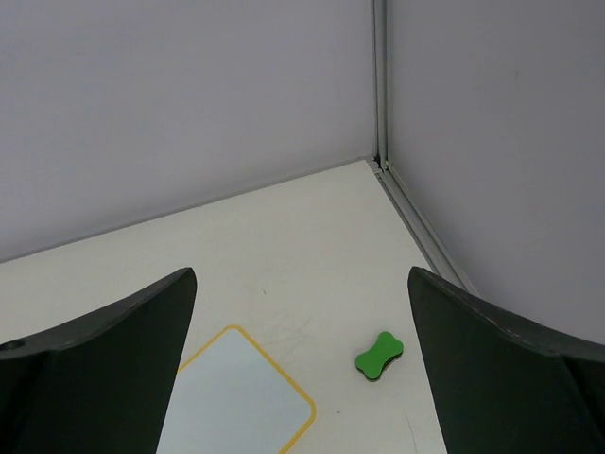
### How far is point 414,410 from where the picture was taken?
I'd estimate 0.490 m.

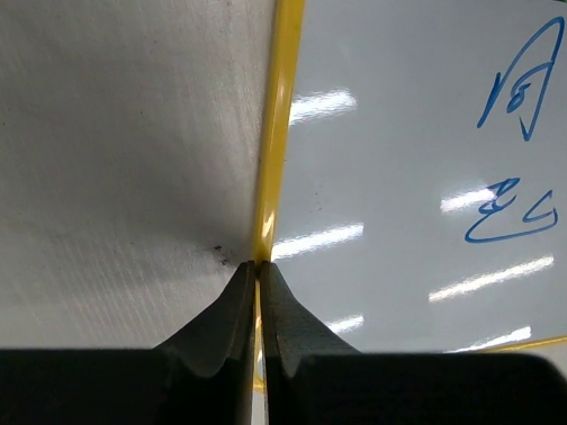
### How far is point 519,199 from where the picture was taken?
I'd estimate 0.175 m.

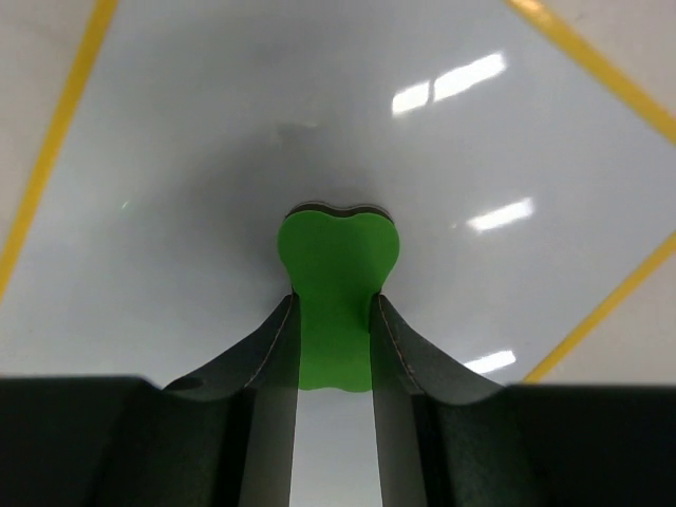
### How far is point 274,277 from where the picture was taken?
I'd estimate 0.171 m.

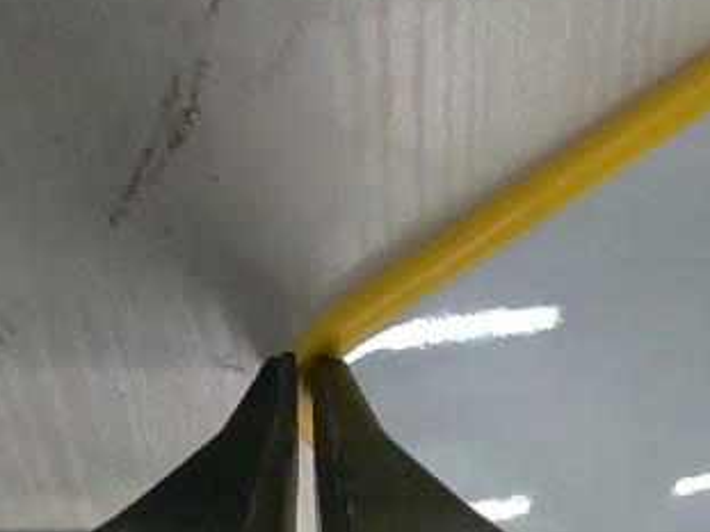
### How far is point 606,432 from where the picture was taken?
I'd estimate 0.175 m.

